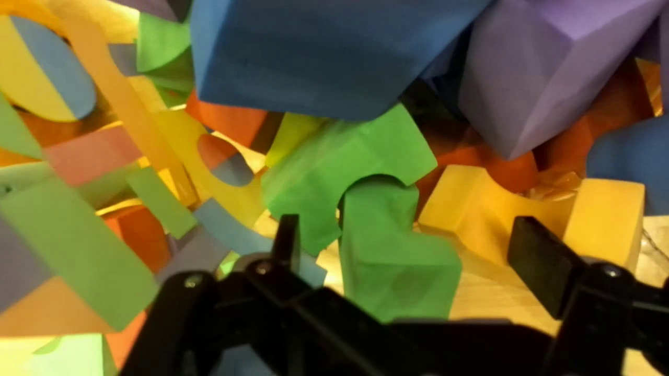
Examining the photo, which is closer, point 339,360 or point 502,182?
point 339,360

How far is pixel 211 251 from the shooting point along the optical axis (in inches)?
6.91

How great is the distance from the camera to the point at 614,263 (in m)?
0.117

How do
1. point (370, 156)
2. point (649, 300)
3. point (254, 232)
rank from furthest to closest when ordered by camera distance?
point (254, 232)
point (370, 156)
point (649, 300)

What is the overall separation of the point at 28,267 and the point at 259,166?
0.400ft

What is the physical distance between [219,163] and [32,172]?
8.6 centimetres

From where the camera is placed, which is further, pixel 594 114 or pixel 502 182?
pixel 502 182

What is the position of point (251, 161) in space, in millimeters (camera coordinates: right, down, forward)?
(-49, -16, 220)

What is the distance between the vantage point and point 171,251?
0.526 feet

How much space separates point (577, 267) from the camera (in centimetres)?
12.2

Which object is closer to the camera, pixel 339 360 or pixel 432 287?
pixel 339 360

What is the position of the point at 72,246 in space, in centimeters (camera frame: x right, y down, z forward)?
(-8.8, 1.9, 12.9)

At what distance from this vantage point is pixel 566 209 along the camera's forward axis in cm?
15.8

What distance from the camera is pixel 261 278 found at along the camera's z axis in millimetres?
108

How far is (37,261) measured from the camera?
119 mm

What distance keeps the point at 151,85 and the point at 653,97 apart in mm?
216

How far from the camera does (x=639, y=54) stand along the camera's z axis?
0.443 feet

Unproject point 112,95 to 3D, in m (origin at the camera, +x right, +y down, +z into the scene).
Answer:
(-0.096, -0.040, 0.165)

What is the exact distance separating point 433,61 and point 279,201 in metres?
0.093

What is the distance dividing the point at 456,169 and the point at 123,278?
144 millimetres

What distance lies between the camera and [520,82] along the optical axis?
0.134m

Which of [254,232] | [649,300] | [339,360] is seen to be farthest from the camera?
[254,232]

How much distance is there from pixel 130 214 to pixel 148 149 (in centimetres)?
3.5
